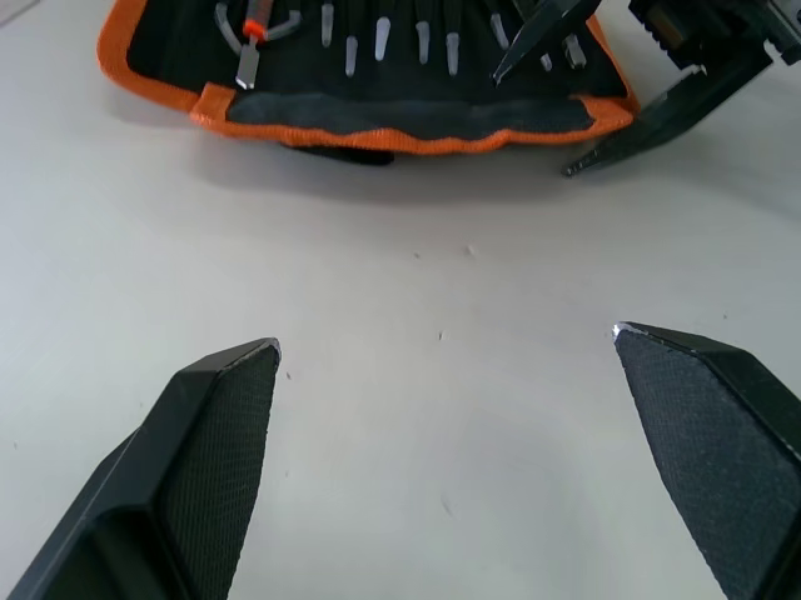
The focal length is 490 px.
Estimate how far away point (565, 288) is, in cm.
16.3
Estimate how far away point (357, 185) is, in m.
0.179
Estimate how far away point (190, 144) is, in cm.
18.1
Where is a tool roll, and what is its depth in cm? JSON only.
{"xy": [341, 111], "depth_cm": 16.8}
